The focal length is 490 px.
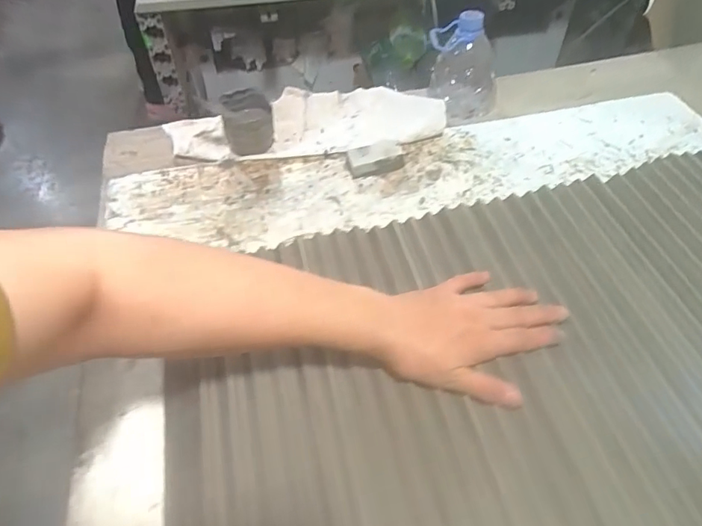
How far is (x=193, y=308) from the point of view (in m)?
0.28

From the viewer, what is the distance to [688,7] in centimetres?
123.4

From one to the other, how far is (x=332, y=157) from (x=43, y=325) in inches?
18.40

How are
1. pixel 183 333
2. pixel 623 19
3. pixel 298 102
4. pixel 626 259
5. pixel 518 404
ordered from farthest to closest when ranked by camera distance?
pixel 623 19 → pixel 298 102 → pixel 626 259 → pixel 518 404 → pixel 183 333

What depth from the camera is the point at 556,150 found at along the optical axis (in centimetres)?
66.6

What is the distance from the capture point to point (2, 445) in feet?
4.25

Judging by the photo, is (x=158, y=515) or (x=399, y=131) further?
(x=399, y=131)

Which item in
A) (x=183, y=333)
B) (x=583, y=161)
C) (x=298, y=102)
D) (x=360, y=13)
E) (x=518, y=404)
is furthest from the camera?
(x=360, y=13)

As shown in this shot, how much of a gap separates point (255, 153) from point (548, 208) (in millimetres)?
372

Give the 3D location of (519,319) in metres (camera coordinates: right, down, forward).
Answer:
(0.139, 0.047, 0.409)

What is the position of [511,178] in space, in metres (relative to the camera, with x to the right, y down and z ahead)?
(0.208, -0.108, 0.638)

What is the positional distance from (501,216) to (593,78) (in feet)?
1.45

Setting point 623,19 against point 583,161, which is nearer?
point 583,161

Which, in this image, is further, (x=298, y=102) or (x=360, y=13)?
(x=360, y=13)

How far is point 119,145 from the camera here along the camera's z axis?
70.2 cm

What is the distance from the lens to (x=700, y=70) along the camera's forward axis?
0.78 metres

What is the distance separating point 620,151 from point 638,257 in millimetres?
267

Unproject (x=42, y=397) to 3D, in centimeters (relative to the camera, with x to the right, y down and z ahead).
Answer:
(-83.8, 36.7, 134.4)

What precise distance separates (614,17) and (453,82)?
2.836ft

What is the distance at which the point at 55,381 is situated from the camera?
1.35 m

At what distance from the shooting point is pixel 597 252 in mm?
470

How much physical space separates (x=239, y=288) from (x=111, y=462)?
8.51 inches

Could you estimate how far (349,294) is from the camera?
353 millimetres
